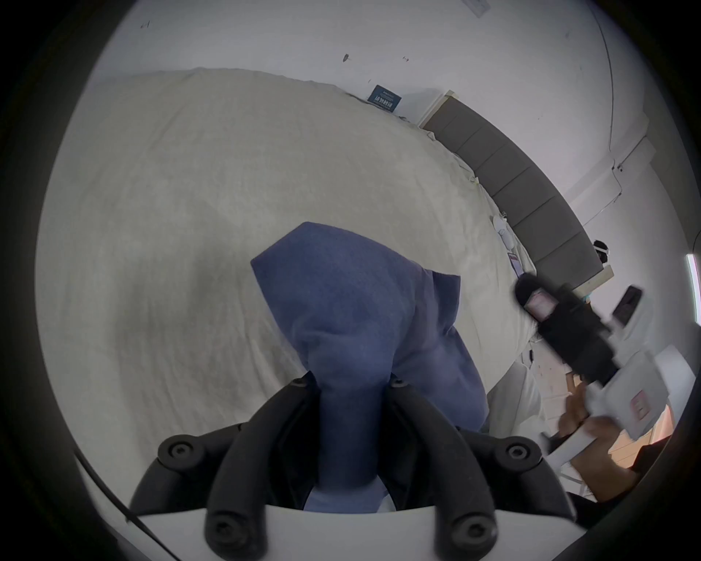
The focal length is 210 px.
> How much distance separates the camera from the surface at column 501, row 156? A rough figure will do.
0.62 m
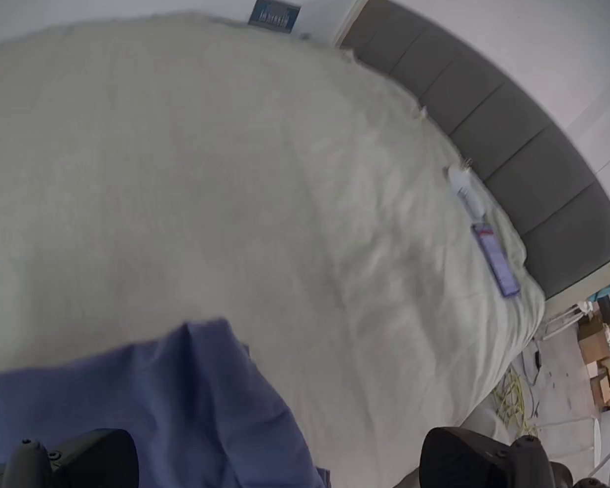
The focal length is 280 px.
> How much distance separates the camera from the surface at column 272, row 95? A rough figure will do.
0.44 m
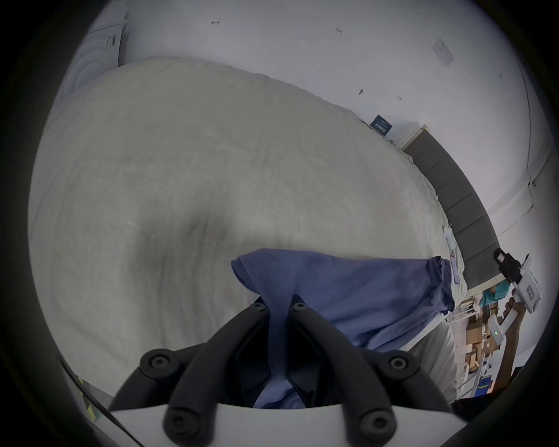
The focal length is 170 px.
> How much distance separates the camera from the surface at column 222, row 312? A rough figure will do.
0.14 m
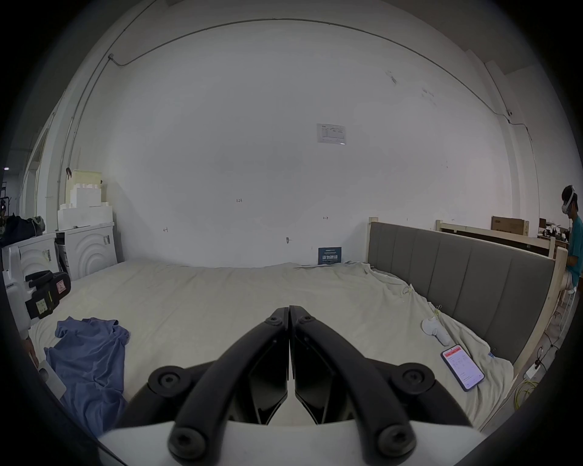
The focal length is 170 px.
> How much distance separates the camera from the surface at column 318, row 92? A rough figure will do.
1.07 m
